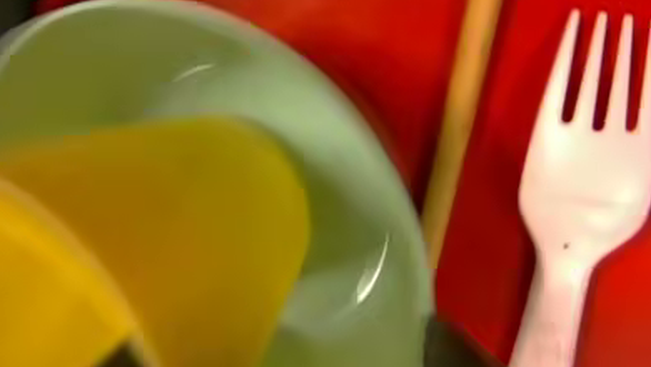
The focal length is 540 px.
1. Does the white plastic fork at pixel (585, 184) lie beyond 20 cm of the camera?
no
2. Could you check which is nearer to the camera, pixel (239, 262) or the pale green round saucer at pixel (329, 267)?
pixel (239, 262)
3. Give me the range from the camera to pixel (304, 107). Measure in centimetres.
~13.1 cm
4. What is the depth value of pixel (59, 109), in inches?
~5.1 in
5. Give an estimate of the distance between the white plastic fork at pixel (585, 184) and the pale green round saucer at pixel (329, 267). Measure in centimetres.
~6.5 cm
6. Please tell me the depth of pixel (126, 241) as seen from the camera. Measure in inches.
~3.1 in
